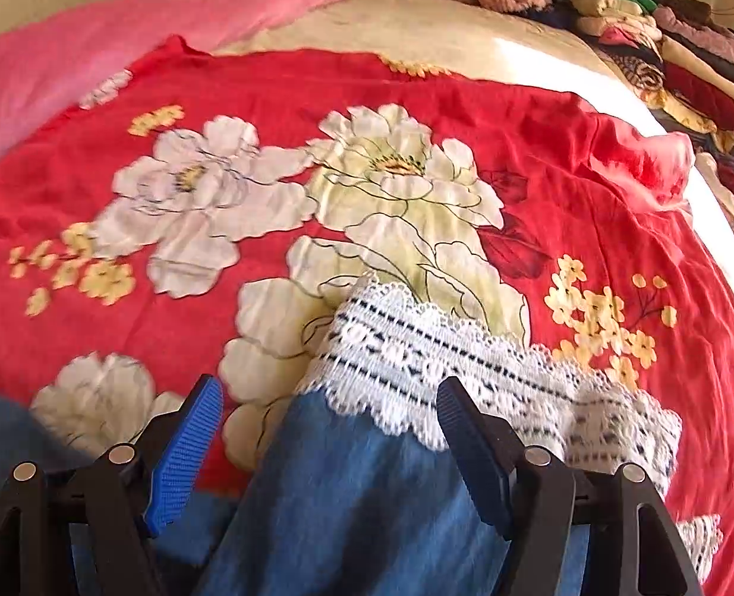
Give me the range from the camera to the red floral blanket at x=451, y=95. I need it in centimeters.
The estimated depth of the red floral blanket at x=451, y=95 from the camera is 28.5 cm.
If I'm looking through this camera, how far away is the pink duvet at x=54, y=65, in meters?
The pink duvet at x=54, y=65 has a depth from the camera of 0.285 m.
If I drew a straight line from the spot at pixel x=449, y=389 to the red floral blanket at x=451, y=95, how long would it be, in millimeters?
Straight-line distance, the spot at pixel x=449, y=389 to the red floral blanket at x=451, y=95: 278 mm.
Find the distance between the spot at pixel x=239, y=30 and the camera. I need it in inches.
Along the camera's viewing axis, the spot at pixel x=239, y=30 is 20.4 in out.
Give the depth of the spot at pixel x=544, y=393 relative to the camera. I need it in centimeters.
Relative to the camera, the spot at pixel x=544, y=393 sits at a depth of 16.5 cm.
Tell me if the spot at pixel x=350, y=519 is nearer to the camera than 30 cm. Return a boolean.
True
